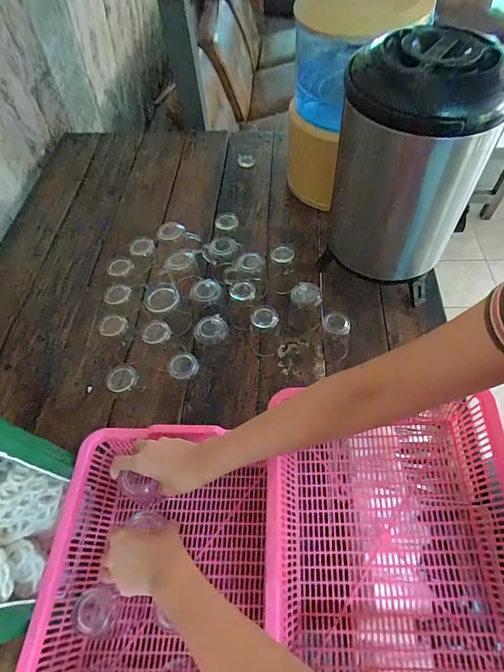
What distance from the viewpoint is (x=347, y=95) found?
0.532 meters

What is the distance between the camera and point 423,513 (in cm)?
49.9

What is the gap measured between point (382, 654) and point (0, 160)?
129.3 cm

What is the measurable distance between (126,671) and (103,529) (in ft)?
0.604

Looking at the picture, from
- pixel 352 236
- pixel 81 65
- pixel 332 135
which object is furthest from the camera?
pixel 81 65

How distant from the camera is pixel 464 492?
501 mm

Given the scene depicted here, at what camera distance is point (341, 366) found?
0.707 meters

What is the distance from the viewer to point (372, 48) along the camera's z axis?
57.5 centimetres

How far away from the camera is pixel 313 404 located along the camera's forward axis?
0.393 metres

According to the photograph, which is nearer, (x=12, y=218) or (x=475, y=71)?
(x=475, y=71)

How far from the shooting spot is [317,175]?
91.6cm

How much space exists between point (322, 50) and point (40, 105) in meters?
0.837

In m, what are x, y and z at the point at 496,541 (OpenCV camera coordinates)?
(0.340, 0.287, 0.461)

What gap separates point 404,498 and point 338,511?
0.100 metres

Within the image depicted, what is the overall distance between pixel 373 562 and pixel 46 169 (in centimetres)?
132.7

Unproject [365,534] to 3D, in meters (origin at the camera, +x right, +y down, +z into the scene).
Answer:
(0.165, 0.288, 0.497)

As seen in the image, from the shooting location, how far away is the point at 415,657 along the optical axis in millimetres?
418

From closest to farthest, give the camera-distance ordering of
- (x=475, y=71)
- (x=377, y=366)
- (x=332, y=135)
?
(x=377, y=366) → (x=475, y=71) → (x=332, y=135)

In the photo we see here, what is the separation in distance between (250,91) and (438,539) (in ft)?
6.643

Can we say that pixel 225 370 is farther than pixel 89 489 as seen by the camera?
Yes

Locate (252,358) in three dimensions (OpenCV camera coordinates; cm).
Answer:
(0.4, 4.9, 73.8)

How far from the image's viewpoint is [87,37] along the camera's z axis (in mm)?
1338
